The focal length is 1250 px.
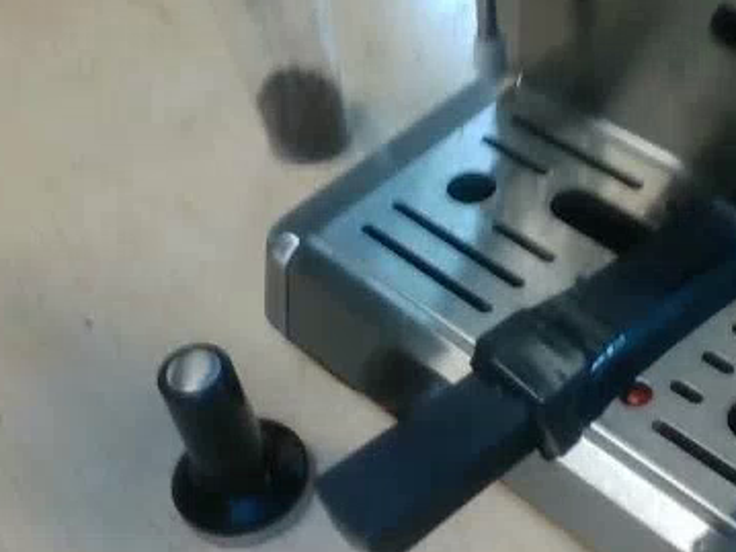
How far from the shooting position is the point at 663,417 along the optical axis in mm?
382

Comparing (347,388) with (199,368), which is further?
(347,388)

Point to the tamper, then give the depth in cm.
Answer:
(228, 444), 42.3 cm

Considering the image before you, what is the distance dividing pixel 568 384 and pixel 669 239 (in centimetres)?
4.9

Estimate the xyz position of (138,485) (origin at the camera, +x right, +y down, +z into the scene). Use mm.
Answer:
(-85, 78, 471)

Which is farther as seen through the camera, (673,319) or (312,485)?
(312,485)

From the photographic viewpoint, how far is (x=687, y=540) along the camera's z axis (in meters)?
0.354

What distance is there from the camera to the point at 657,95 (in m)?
0.448

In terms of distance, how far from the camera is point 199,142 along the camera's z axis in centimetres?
60.5

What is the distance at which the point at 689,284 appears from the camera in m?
0.280

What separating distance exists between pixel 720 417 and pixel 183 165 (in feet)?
1.006

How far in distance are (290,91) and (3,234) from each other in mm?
146

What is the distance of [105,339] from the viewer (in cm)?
52.6

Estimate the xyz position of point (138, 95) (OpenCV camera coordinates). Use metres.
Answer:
(-0.112, -0.088, 0.640)

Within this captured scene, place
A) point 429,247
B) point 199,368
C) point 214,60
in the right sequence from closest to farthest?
1. point 199,368
2. point 429,247
3. point 214,60

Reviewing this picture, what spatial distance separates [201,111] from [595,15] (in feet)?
0.773

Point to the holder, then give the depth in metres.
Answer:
(587, 337), 0.273 metres

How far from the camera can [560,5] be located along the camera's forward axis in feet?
1.507

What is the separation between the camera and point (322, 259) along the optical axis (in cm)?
45.6
